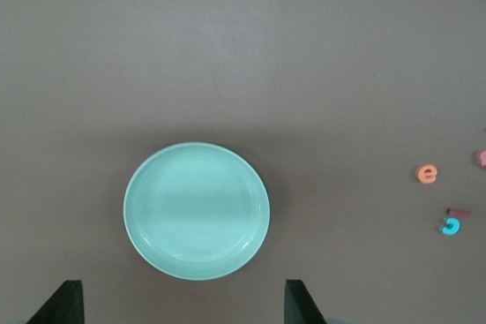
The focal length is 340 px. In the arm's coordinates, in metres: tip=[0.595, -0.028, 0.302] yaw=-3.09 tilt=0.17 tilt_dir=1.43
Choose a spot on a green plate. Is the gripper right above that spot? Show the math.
Green plate: at (197, 209)
Going straight down, the gripper lands at: (205, 148)
Gap right in the picture ≈ -0.014 m
Gap up in the picture ≈ -0.090 m
Picture right, in the arm's axes = (cos(yaw), sin(yaw)) = (cos(-3.09), sin(-3.09)) = (-0.999, -0.052)
Picture up, in the arm's axes = (-sin(yaw), cos(yaw)) = (0.052, -0.999)
Move = gap right × picture right + gap up × picture up = -0.014 × (-0.999, -0.052) + (-0.090) × (0.052, -0.999) = (0.009, 0.091) m
Goal = tip + move = (0.595, -0.028) + (0.009, 0.091) = (0.604, 0.063) m
Length of the move = √(0.009² + 0.091²) = 0.091 m
Lined up (within 0.02 m)? 0.091 ≥ 0.02, so no
